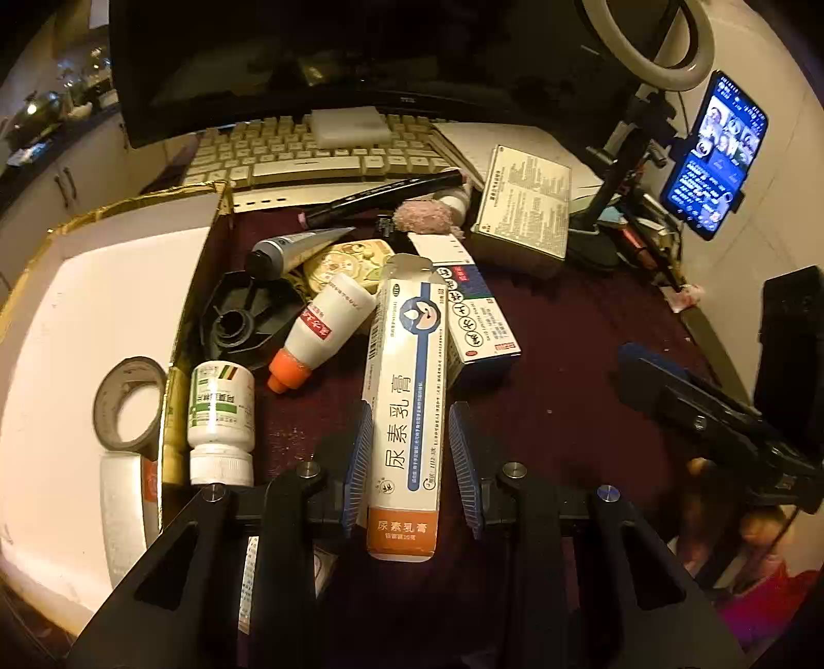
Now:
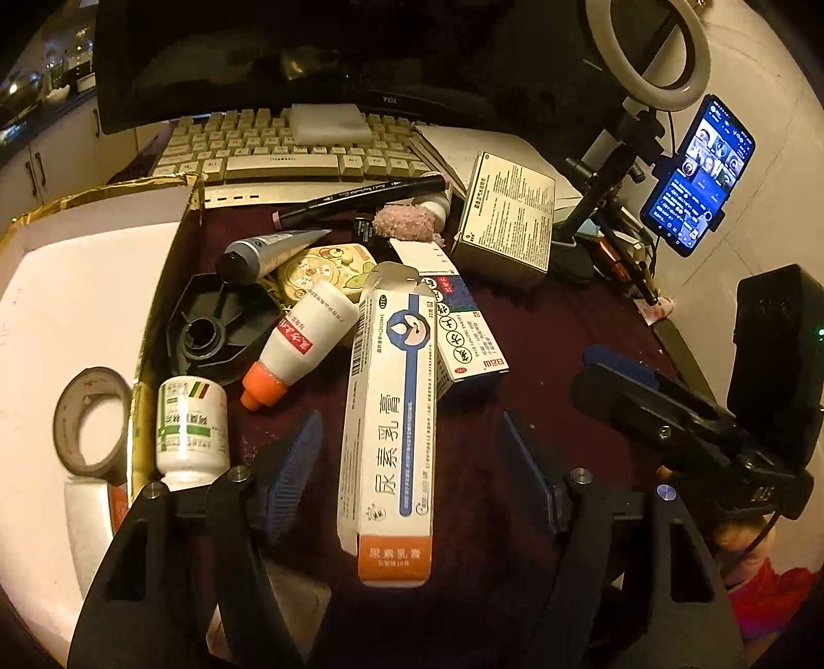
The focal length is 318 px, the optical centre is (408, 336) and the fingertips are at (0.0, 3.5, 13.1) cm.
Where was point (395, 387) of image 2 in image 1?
[406, 368]
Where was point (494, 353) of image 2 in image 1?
[506, 337]
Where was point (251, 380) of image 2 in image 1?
[276, 365]
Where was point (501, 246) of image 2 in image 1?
[517, 235]
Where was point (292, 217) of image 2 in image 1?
[316, 217]
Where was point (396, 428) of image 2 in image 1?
[407, 407]
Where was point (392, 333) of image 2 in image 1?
[404, 318]
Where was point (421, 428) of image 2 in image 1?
[430, 407]
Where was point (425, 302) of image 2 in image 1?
[436, 290]
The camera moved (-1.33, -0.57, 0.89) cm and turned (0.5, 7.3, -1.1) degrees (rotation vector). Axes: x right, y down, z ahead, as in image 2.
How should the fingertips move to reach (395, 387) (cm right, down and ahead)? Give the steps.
Same point in image 1: (406, 368)
Lens distortion: small
With the camera's turn undone = (406, 368) rotated by (-0.5, -7.3, 1.1) degrees = (365, 371)
Disparity in x = 365 - 395 = -30 px
Pixels from centre = 365 - 408 = -43 px
Depth = (focal length · move right - pixels from centre · move ahead) / disparity = (318 · (-1.33) - (-43) · 0.89) / (-30) = (-422.94 - (-38.27)) / (-30) = -384.67 / (-30) = 12.8 cm
Right of the camera = (x - centre x) · depth / focal length = (395 - 408) · 12.8 / 318 = -0.5 cm
Down from the camera = (y - centre y) · depth / focal length = (387 - 336) · 12.8 / 318 = 2.1 cm
Offset = (right, down, depth) - fingertips = (-0.5, 2.1, 12.8) - (0.0, 3.5, 13.1) = (-0.5, -1.4, -0.3) cm
Between the fingers? maybe
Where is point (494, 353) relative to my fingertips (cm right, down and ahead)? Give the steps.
Same point in image 1: (506, 337)
Lens distortion: small
With the camera's turn undone = (506, 337) rotated by (-0.5, -7.3, 1.1) degrees = (463, 341)
Disparity in x = 463 - 494 = -31 px
Pixels from centre = 463 - 408 = 55 px
Depth = (focal length · move right - pixels from centre · move ahead) / disparity = (318 · (-1.33) - 55 · 0.89) / (-31) = (-422.94 - 48.95) / (-31) = -471.89 / (-31) = 15.2 cm
Right of the camera = (x - centre x) · depth / focal length = (494 - 408) · 15.2 / 318 = 4.1 cm
Down from the camera = (y - centre y) · depth / focal length = (353 - 336) · 15.2 / 318 = 0.8 cm
Offset = (right, down, depth) - fingertips = (4.1, 0.8, 15.2) - (0.0, 3.5, 13.1) = (4.1, -2.7, 2.1) cm
Between the fingers? no
